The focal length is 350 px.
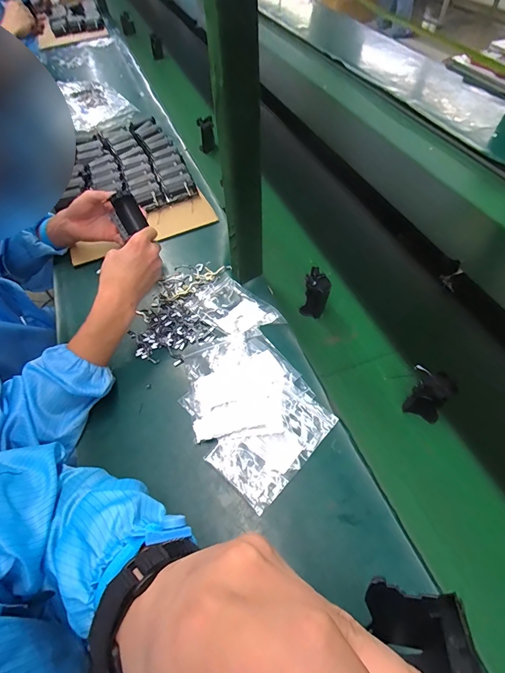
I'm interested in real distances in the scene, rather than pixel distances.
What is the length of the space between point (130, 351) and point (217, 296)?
169 millimetres

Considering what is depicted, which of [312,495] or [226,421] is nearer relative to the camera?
[312,495]

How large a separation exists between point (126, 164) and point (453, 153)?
793 millimetres

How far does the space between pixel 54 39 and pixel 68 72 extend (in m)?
0.280

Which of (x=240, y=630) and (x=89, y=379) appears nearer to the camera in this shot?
(x=240, y=630)

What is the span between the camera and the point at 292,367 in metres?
0.520

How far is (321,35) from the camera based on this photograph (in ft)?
4.586

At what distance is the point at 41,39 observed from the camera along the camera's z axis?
1.287 meters

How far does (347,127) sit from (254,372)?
879mm

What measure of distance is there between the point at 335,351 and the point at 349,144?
2.456ft

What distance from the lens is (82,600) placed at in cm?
22.1

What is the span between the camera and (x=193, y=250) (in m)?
0.672

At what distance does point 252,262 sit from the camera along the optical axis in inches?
22.66

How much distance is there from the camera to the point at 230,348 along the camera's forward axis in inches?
20.82

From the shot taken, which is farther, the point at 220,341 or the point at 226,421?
the point at 220,341

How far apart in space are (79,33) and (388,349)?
1728mm

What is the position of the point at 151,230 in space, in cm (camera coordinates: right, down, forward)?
(-14.8, -15.5, 51.5)

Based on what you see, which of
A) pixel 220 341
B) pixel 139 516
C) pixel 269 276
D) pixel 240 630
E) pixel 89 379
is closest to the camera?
pixel 240 630

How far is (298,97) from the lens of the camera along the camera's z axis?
41.15 inches

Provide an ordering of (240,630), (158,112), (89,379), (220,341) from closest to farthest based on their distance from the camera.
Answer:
(240,630), (89,379), (220,341), (158,112)

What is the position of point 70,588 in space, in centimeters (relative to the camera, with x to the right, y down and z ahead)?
(-11.8, 16.3, 22.6)

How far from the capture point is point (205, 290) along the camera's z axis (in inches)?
23.86

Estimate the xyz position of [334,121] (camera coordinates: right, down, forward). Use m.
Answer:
(0.241, -0.636, 1.035)
